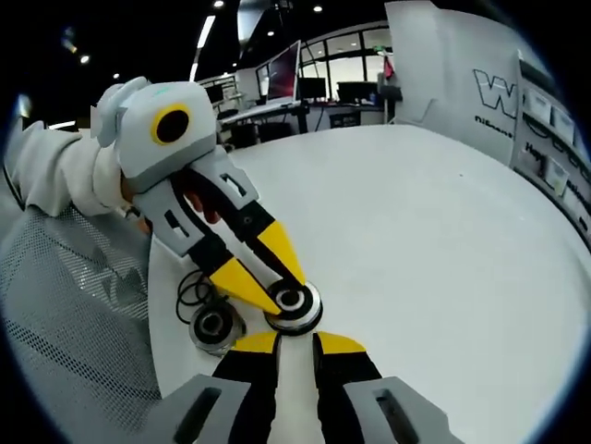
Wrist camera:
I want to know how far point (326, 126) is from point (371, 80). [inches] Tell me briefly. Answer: Roughly 56.4 inches in a straight line.
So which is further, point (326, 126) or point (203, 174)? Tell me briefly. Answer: Point (326, 126), it's more distant.
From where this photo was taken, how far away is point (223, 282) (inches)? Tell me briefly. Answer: It's 4.3 inches away.
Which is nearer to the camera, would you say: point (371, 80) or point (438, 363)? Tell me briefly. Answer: Point (438, 363).
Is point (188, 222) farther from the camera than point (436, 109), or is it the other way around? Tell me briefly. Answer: Point (436, 109) is further away.
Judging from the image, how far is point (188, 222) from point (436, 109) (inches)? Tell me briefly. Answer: I get 82.6 inches.
